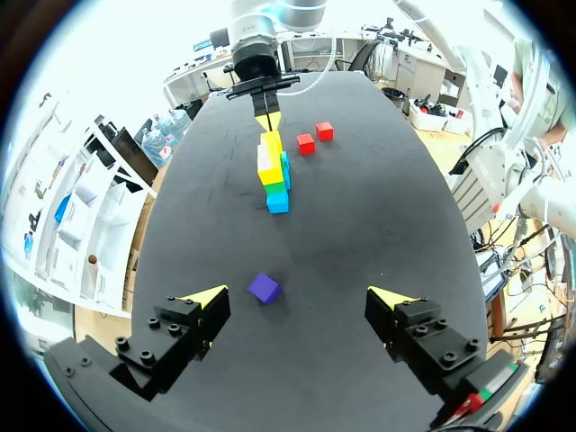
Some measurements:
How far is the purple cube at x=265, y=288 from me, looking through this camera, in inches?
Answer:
9.3
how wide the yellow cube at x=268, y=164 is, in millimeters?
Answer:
32
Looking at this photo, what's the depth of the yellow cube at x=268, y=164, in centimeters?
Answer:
25.6
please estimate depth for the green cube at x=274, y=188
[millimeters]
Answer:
285
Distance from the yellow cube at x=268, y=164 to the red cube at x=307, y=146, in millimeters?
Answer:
139
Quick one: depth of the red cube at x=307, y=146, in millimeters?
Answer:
360
